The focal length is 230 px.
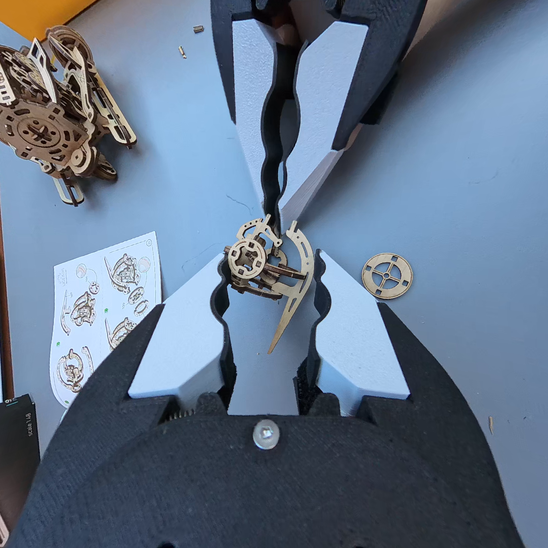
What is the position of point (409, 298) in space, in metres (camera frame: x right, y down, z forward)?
(0.086, 0.015, 0.147)

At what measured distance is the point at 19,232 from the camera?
273 mm

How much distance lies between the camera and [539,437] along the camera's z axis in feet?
0.408

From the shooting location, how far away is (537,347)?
0.126 metres

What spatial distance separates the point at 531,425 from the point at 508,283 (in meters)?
0.078

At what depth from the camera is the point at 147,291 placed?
0.676 feet

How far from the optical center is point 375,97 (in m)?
0.093

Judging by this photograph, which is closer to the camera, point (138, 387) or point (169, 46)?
point (138, 387)

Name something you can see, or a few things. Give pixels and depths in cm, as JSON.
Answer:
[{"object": "loose wooden disc", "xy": [387, 275], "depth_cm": 15.1}, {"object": "wooden model", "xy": [264, 267], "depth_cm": 12.1}]

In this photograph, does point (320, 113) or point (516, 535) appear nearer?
point (516, 535)

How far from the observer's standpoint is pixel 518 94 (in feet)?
0.439

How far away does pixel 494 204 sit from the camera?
135 mm

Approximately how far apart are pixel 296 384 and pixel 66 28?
0.346 m

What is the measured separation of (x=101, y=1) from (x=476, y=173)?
399 millimetres

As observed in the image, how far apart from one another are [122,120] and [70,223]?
4.83 inches

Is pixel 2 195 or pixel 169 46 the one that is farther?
pixel 2 195

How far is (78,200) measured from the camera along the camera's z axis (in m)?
0.221

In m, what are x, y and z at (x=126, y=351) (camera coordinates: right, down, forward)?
(-0.047, 0.025, 0.073)
